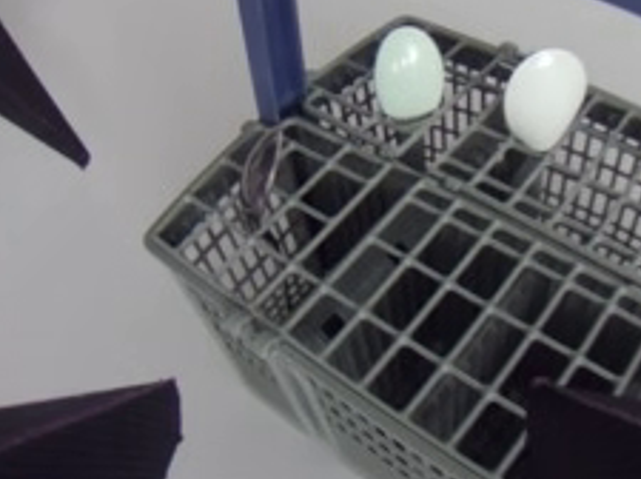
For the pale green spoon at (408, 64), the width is 26 millimetres.
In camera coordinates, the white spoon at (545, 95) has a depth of 182 millimetres.
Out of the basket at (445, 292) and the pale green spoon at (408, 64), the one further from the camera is the pale green spoon.
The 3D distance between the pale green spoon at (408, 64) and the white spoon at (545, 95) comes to 50 millimetres.
